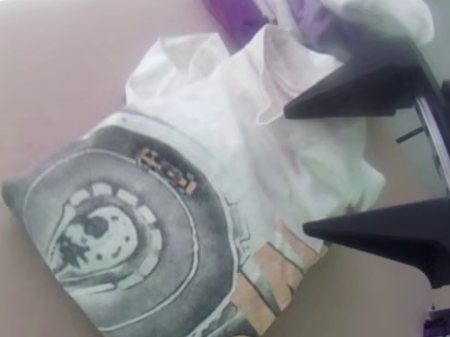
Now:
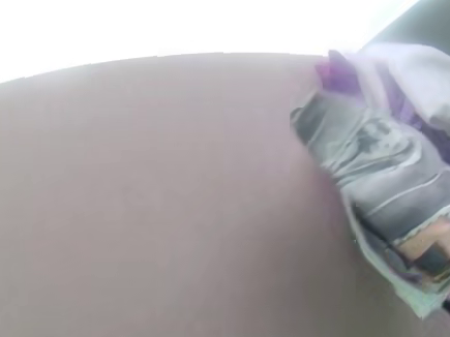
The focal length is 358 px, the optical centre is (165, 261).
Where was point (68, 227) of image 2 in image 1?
out of view
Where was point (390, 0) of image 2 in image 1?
out of view
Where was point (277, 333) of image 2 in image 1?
hidden
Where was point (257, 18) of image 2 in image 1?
out of view
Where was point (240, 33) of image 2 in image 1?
out of view
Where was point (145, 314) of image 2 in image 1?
out of view
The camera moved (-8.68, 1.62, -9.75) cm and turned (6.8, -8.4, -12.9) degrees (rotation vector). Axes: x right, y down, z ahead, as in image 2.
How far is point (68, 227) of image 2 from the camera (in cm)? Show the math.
In image 1: out of view, so can't triangulate
Depth by eye ≈ 29.4 cm
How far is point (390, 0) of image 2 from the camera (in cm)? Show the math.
In image 1: out of view, so can't triangulate
Depth by eye ≈ 61.3 cm
